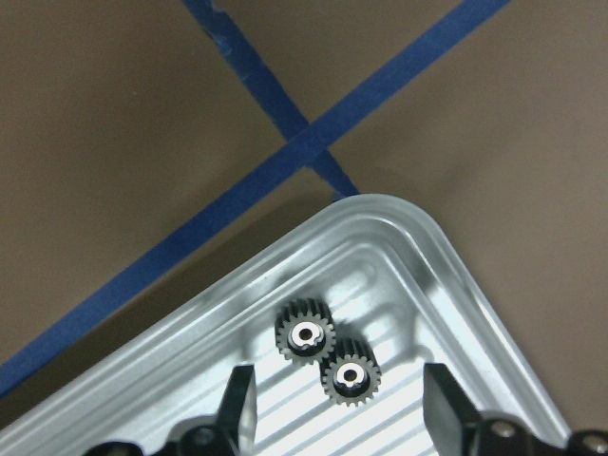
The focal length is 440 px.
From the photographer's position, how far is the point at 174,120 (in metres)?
0.152

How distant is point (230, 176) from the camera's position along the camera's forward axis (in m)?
0.156

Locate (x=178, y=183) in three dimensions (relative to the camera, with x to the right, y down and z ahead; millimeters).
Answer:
(-45, -16, 156)

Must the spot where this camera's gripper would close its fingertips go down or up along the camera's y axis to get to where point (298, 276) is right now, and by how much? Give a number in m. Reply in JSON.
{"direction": "up", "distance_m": 0.040}

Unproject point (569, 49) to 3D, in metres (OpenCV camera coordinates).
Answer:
(0.090, -0.061, 0.151)

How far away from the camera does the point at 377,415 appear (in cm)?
17.0

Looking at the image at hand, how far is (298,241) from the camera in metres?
0.152

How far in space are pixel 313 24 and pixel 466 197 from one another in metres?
0.080

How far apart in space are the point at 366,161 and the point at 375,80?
0.091ft

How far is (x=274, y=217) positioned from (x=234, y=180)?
0.063 feet

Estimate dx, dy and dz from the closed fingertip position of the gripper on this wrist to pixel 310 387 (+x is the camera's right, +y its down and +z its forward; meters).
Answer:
(-0.010, 0.003, 0.007)

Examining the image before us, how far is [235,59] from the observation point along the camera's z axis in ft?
0.490

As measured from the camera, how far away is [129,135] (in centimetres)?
15.3

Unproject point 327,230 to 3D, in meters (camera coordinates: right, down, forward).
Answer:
(0.007, 0.001, 0.151)

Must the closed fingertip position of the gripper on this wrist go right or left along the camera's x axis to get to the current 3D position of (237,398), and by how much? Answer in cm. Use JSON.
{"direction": "left", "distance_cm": 3.2}

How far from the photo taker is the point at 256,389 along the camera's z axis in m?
0.167

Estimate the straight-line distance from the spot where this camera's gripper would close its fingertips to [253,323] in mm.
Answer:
39

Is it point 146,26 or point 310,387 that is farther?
point 310,387

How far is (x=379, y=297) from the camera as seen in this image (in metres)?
0.162

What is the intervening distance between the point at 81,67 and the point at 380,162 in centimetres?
10.7

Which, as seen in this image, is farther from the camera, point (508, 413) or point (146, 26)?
point (508, 413)

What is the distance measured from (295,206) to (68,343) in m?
0.099

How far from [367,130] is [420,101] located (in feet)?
0.068

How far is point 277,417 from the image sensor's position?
169mm
